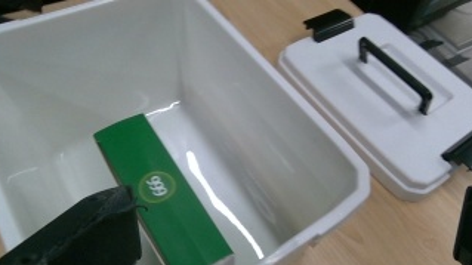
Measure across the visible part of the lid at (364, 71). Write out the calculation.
Real span ≈ 24.3 cm
Edges: (312, 19), (457, 164)
Span in the image = √((457 − 312)² + (164 − 19)²) = 205 px
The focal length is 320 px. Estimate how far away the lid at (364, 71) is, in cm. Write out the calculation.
Distance = focal length × real span / span in the image = 320 × 24.3 / 205 = 37.9 cm
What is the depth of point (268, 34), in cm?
44.2
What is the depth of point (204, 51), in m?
0.280
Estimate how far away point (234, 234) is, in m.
0.292
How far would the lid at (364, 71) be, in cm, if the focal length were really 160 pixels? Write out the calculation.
Distance = focal length × real span / span in the image = 160 × 24.3 / 205 = 19.0 cm
